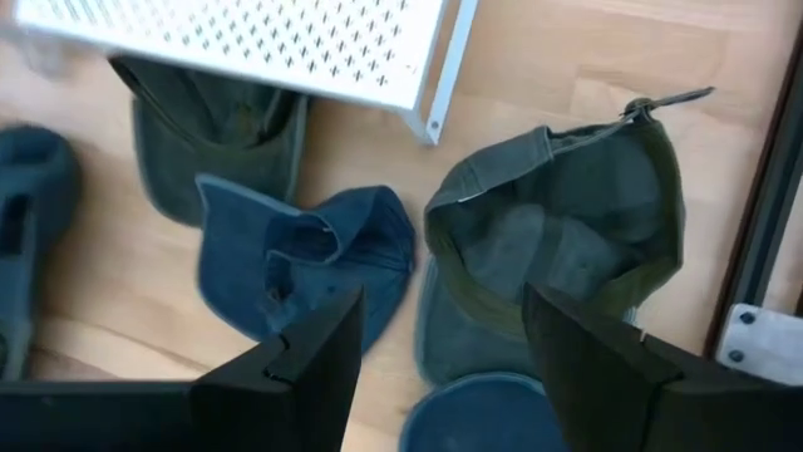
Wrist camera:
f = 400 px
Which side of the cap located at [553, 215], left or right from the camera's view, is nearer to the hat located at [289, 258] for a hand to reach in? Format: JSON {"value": "left"}
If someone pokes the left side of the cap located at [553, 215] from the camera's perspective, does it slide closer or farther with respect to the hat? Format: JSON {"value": "farther"}
